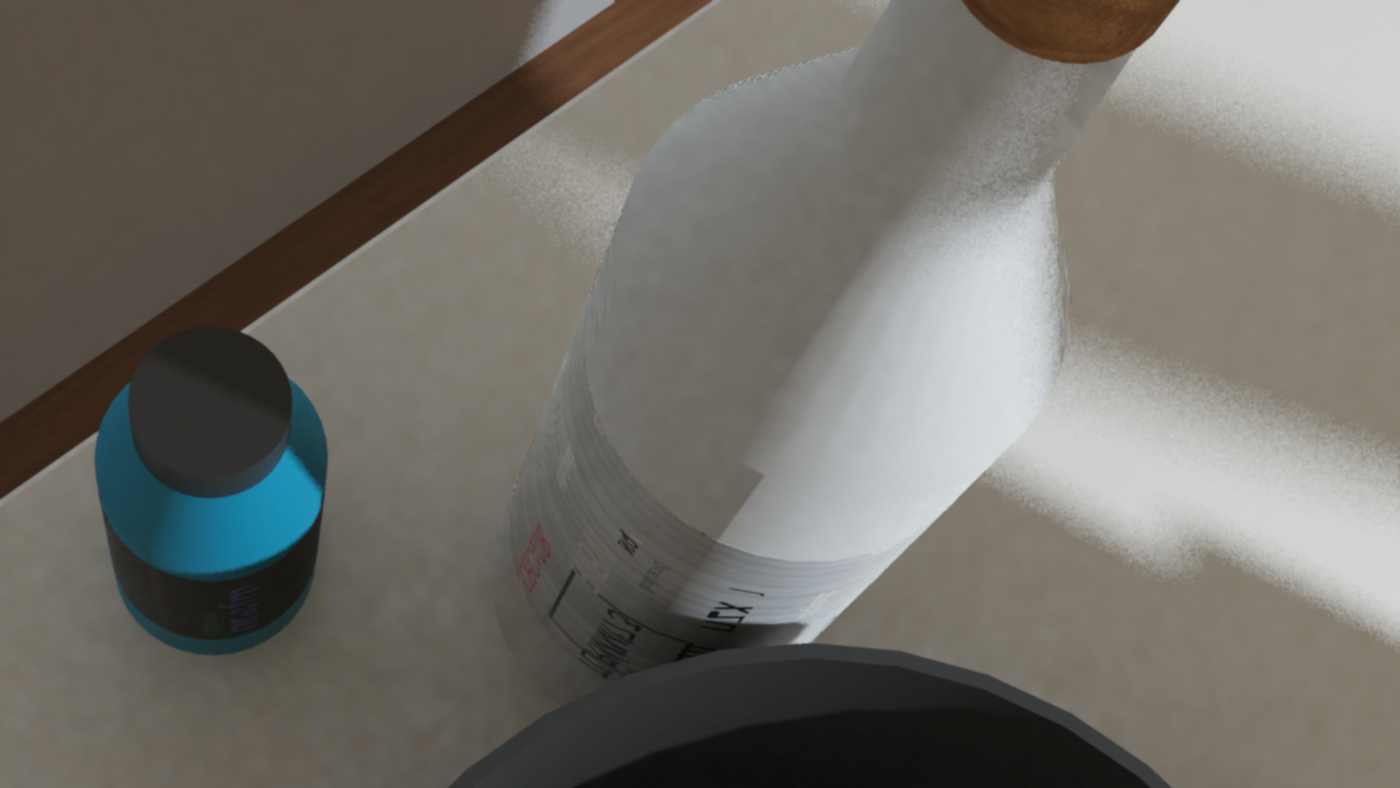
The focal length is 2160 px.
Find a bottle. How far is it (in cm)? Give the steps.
Location: (212, 492)
Edge pixels: (96, 480), (323, 501)
Apparent span = √((323 − 96)² + (501 − 480)²) = 228 px
Physical span ≈ 4.4 cm
Distance from the camera = focal length × physical span ÷ apparent span = 2160 × 4.4 ÷ 228 = 41.7 cm
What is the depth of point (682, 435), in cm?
34.2
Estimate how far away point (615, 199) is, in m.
0.555
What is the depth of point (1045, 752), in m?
0.421
